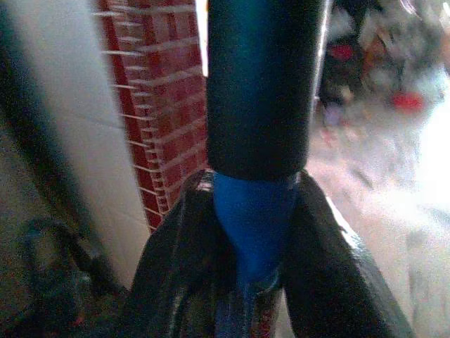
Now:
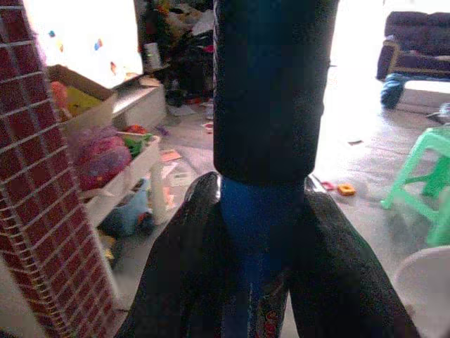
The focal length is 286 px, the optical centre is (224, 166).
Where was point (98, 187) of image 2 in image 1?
hidden
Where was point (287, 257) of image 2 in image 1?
on the gripper
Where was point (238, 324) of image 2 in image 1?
on the gripper
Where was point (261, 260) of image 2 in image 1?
on the gripper
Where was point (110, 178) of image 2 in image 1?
hidden
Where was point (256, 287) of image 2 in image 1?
on the gripper
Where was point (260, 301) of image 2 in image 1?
on the gripper
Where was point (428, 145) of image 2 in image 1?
out of view
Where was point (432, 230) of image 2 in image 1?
out of view
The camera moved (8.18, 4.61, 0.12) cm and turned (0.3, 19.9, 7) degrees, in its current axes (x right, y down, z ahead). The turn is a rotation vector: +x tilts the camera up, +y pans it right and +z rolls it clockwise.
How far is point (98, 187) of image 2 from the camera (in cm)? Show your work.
Match in image 1: hidden, so can't triangulate
Estimated depth: about 83.2 cm
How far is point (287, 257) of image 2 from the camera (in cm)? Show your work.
Match in image 1: it moves with the camera, so can't triangulate
Estimated depth: about 7.1 cm
